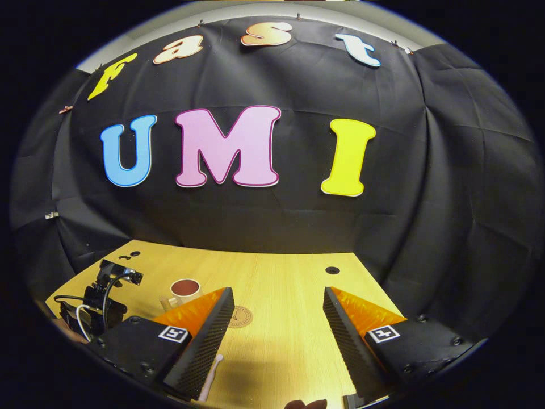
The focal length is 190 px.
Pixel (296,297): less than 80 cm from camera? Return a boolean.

True

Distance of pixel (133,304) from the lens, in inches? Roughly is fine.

12 in.

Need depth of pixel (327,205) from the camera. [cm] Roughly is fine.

64 cm.

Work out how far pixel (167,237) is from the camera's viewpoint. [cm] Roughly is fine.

69 cm.

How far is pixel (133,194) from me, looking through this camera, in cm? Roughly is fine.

59 cm.

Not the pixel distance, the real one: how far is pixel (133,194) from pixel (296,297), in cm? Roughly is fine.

74 cm.

